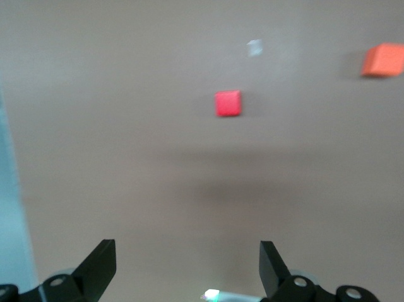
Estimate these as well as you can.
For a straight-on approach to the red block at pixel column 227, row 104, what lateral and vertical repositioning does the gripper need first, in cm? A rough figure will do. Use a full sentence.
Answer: Aiming the tool tip at the red block at pixel column 227, row 104 without moving forward requires 6 centimetres to the right and 13 centimetres up.
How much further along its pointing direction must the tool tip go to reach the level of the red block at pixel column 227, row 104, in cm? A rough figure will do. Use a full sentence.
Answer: The red block at pixel column 227, row 104 lies ahead of the gripper tips, along the gripper axis, by 36 centimetres.
